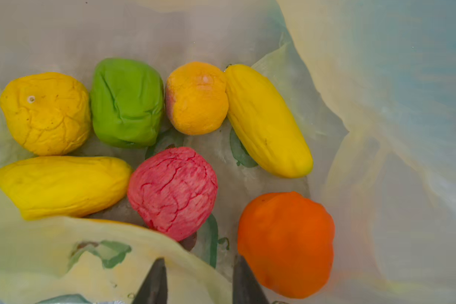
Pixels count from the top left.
[request] In this image, is the fruit at (173, 192) less than 4 cm from the tips of the fingers?
[reply] No.
